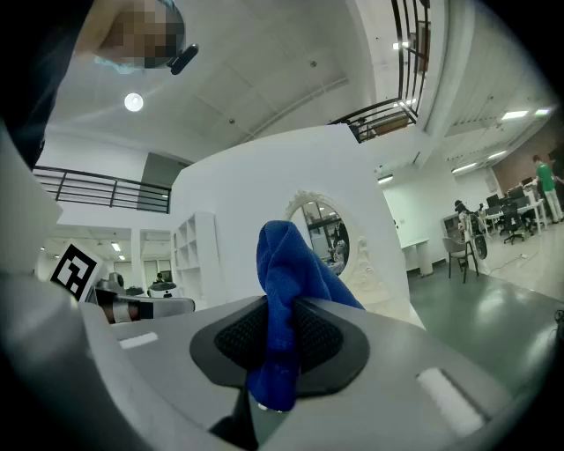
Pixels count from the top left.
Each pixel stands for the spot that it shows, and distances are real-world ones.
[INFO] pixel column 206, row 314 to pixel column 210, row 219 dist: 168.4 cm
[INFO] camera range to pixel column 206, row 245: 139.1 cm
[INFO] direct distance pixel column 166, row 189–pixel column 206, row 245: 314.7 cm
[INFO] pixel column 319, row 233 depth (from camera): 88.7 cm
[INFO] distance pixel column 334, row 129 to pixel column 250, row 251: 123.9 cm
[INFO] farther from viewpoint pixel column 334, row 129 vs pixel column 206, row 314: pixel column 334, row 129
